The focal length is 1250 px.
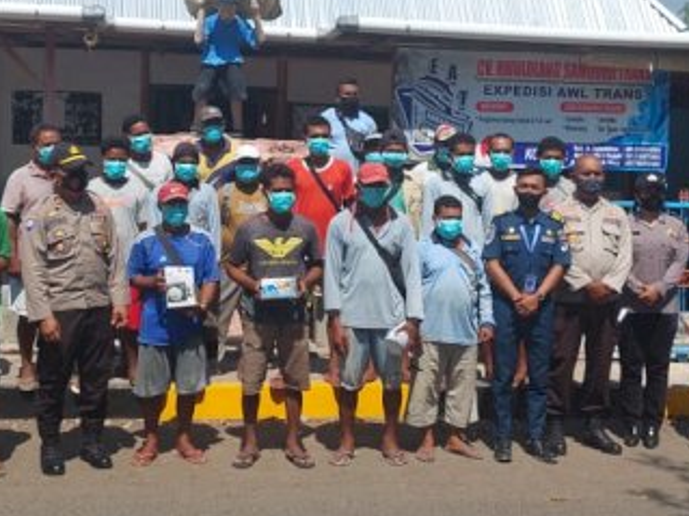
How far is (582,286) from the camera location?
7.89m

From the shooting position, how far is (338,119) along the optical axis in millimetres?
9757

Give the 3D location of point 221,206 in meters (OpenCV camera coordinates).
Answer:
(-0.83, -0.35, 8.42)

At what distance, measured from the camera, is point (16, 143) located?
1450 cm

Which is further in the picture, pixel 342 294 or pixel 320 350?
pixel 320 350

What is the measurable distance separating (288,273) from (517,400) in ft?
6.51

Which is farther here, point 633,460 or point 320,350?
point 320,350

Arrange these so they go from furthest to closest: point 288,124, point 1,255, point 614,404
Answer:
point 288,124, point 614,404, point 1,255

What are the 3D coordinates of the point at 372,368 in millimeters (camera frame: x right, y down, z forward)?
(171, 670, 7637)

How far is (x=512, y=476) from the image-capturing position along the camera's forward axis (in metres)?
7.38

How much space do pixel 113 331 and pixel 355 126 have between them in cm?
312

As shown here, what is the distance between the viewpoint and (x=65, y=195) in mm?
7137

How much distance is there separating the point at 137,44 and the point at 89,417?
6.57 metres

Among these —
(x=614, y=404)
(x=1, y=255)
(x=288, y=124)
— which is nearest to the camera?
(x=1, y=255)

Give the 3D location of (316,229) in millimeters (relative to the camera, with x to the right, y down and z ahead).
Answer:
(-178, -180, 7922)

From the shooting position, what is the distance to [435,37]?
37.9 ft

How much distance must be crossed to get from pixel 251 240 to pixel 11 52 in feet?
19.3

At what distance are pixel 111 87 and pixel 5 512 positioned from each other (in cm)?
873

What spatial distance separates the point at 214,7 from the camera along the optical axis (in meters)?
10.7

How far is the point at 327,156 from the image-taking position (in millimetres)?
8700

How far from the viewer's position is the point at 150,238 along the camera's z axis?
24.1 ft

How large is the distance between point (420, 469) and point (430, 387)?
505 mm

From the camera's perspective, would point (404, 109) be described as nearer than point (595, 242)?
No
